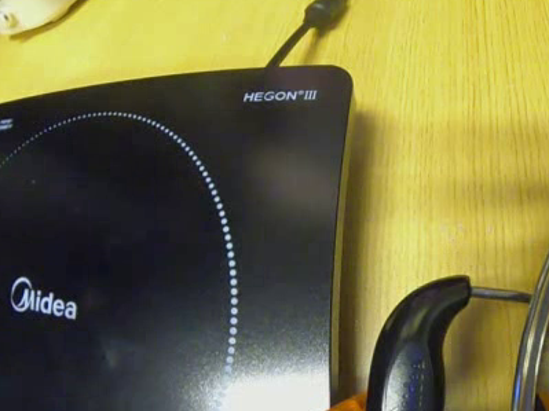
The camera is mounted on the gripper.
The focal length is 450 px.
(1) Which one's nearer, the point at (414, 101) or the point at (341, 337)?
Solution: The point at (341, 337).
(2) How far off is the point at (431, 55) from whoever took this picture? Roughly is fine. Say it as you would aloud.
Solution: Twenty-five centimetres.
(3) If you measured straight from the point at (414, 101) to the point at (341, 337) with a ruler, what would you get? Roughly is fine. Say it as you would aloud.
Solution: Fifteen centimetres.
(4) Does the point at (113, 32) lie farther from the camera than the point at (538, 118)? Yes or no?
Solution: Yes.
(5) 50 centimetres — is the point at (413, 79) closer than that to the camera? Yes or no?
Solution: Yes.
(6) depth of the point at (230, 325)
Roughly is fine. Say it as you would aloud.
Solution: Fifteen centimetres.
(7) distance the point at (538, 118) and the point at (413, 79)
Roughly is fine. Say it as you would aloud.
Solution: Eight centimetres.
